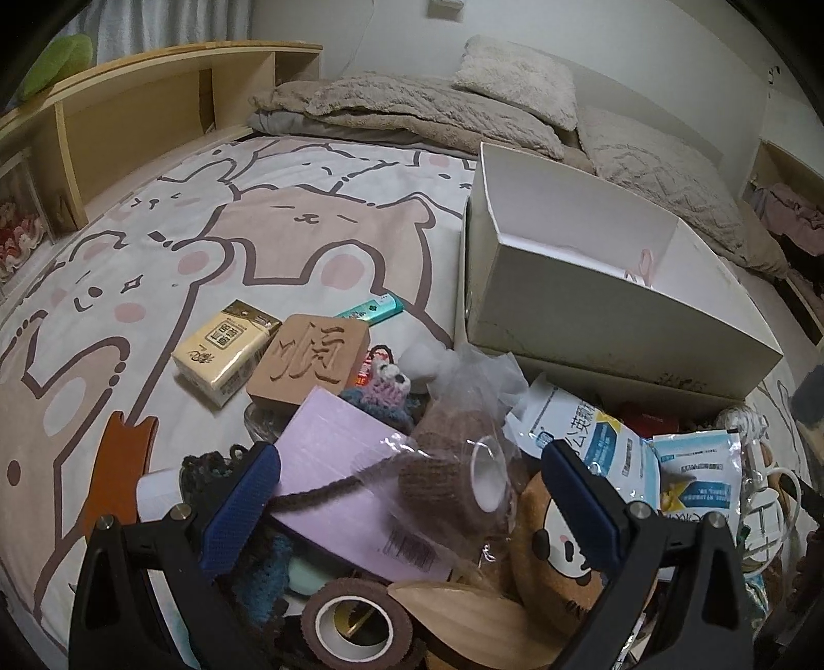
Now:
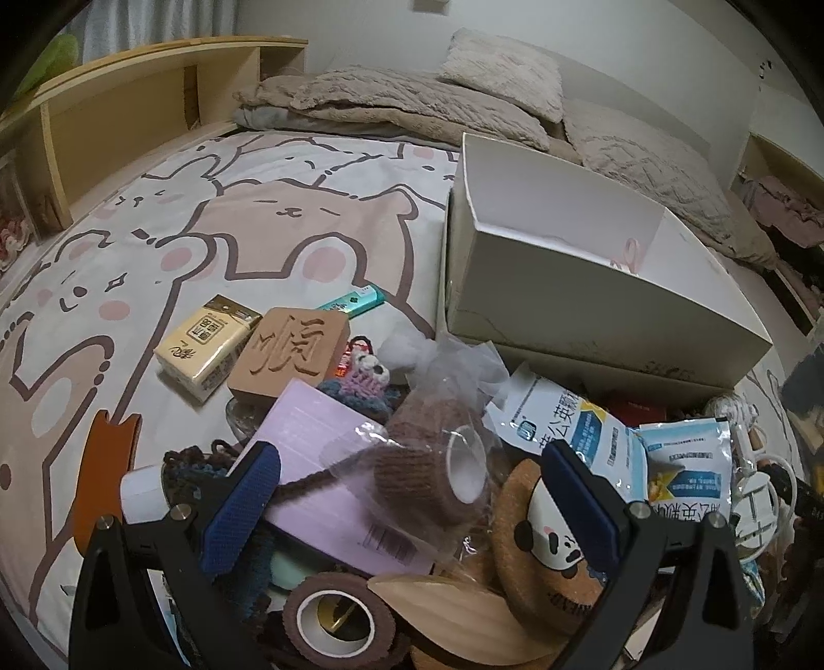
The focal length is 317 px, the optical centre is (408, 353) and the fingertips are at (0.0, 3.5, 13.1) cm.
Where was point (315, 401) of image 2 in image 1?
[338, 409]
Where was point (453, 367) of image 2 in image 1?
[475, 378]
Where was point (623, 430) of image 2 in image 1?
[637, 441]
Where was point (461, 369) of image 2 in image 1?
[483, 381]
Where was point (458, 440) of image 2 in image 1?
[482, 450]
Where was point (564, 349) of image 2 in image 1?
[580, 361]
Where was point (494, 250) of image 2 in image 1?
[516, 263]
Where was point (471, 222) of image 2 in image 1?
[494, 235]
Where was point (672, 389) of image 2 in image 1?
[685, 401]
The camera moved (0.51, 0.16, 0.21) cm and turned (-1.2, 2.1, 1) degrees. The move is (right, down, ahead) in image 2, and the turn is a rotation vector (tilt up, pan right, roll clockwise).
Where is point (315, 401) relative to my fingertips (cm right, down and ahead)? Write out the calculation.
Match in image 1: (338, 409)
Lens distortion: too large to triangulate
Depth: about 13.8 cm
Right of the camera: about -4.2 cm
Down from the camera: about 2.2 cm
From the fingertips = (right, down, depth) - fingertips = (-4.2, 2.2, 13.8) - (0.0, 3.5, 13.1) = (-4.2, -1.3, 0.7) cm
If I closed now, would that point be between the fingertips? maybe
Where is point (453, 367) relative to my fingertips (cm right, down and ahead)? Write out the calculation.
Match in image 1: (475, 378)
Lens distortion: small
With the camera's turn undone = (475, 378) rotated by (1.2, -2.1, -1) degrees = (463, 370)
Disparity in x = 463 - 453 = 10 px
Pixels from centre = 463 - 408 = 55 px
Depth = (focal length * move right - pixels from centre * move ahead) / disparity = (317 * 0.51 - 55 * 0.21) / 10 = (161.67 - 11.55) / 10 = 150.12 / 10 = 15.0 cm
Right of the camera = (x - centre x) * depth / focal length = (453 - 408) * 15.0 / 317 = 2.1 cm
Down from the camera = (y - centre y) * depth / focal length = (367 - 353) * 15.0 / 317 = 0.7 cm
From the fingertips = (right, down, depth) - fingertips = (2.1, 0.7, 15.0) - (0.0, 3.5, 13.1) = (2.1, -2.8, 1.9) cm
If I closed now, would that point be between the fingertips? no
